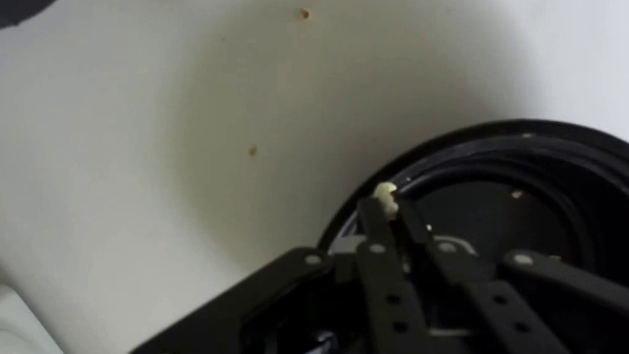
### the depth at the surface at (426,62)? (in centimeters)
Approx. 23.0 cm

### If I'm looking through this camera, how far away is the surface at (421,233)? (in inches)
Approx. 5.5 in

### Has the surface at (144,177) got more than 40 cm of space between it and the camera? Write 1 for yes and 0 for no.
0

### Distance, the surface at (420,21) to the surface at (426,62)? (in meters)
Approx. 0.020 m

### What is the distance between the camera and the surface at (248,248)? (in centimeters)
Approx. 25.5 cm

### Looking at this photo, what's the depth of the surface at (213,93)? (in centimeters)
Approx. 23.6 cm

